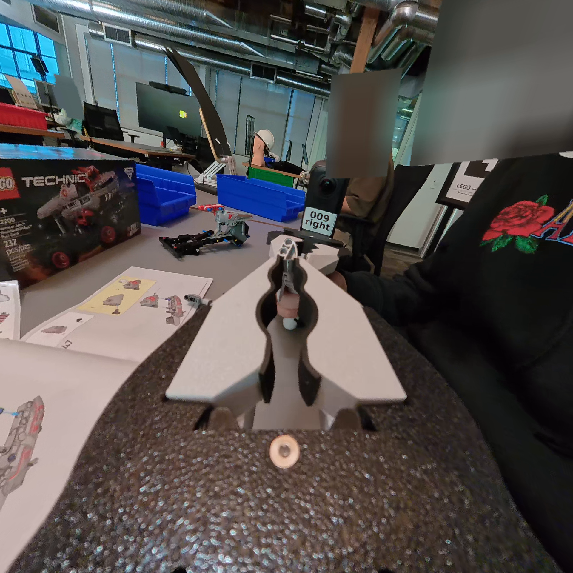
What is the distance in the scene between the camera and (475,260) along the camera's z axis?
271mm

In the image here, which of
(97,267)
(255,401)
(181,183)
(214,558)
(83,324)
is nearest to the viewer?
(214,558)

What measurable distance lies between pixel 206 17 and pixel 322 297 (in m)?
6.46

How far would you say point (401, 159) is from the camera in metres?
4.35

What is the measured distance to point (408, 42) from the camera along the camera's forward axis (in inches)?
130.89

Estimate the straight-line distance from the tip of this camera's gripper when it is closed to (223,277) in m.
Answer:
0.28

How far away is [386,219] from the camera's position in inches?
50.12

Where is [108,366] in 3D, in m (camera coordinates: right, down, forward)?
(-0.144, 0.065, 0.194)

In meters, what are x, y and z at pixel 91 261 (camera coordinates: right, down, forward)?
(-0.302, -0.039, 0.372)

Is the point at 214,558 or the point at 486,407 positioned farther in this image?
the point at 486,407

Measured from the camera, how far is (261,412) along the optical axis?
0.21 metres

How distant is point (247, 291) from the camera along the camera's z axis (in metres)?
0.10

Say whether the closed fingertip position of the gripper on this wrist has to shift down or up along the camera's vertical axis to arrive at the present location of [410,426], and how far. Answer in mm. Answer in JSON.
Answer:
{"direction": "down", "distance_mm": 48}

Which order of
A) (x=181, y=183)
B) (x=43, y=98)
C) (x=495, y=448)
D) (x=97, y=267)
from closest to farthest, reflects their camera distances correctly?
(x=495, y=448)
(x=97, y=267)
(x=181, y=183)
(x=43, y=98)

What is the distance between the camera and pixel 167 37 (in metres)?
4.91

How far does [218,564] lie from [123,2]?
23.270ft

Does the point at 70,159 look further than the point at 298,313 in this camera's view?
Yes

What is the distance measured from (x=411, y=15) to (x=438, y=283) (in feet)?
12.13

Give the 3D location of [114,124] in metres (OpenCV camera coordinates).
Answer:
(-2.727, -2.566, 3.817)

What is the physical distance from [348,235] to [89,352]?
1261 mm

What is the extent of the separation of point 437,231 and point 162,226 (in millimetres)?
993

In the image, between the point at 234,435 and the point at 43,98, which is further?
the point at 43,98

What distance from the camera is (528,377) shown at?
189mm

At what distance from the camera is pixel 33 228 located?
285 mm

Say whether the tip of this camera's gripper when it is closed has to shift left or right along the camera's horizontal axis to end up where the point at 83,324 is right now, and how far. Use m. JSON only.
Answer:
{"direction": "left", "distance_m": 0.211}

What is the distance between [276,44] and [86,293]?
6.17 metres

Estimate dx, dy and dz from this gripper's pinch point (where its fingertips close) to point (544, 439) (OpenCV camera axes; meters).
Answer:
(0.181, 0.122, 0.016)
